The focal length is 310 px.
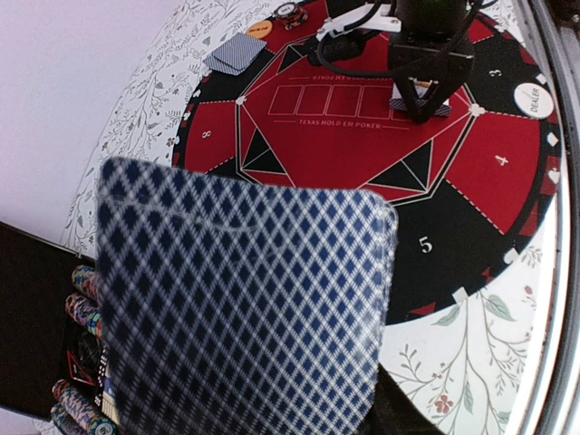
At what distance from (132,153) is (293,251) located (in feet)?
1.590

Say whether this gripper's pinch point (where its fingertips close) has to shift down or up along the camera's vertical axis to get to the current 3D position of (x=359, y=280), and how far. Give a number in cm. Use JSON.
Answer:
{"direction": "up", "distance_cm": 3.7}

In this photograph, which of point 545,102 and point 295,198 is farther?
point 545,102

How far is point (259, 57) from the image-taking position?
0.412m

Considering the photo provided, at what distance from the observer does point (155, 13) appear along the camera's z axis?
1.880 feet

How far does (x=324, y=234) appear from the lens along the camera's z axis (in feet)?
0.213

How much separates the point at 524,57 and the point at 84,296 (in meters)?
0.647

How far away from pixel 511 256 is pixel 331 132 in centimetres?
22.0

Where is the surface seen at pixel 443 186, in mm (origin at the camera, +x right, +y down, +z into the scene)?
(144, -25, 260)

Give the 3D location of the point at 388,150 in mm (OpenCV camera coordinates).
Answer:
(100, -62, 293)

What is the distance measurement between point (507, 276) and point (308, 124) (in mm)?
258

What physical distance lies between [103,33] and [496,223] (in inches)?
28.22

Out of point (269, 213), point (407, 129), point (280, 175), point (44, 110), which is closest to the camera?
point (269, 213)

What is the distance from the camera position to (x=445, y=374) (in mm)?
211

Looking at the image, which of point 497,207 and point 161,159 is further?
point 161,159

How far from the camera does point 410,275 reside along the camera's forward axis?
0.819 ft

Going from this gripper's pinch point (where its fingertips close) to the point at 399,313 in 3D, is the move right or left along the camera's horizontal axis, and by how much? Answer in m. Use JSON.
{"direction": "right", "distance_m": 0.095}

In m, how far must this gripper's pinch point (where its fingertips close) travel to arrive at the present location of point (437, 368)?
0.191

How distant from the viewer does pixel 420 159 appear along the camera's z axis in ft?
0.908

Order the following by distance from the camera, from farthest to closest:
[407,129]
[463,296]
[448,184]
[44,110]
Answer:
[44,110] → [407,129] → [448,184] → [463,296]

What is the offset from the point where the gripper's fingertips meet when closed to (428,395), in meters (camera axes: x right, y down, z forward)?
(0.118, 0.101, 0.117)

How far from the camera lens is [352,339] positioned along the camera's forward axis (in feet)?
0.211

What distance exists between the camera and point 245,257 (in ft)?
0.181

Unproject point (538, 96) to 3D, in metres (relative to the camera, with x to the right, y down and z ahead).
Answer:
(0.270, -0.126, 0.240)

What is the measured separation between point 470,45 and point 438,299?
0.204 metres

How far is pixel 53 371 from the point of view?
1.094 ft

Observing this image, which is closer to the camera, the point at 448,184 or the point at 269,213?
the point at 269,213
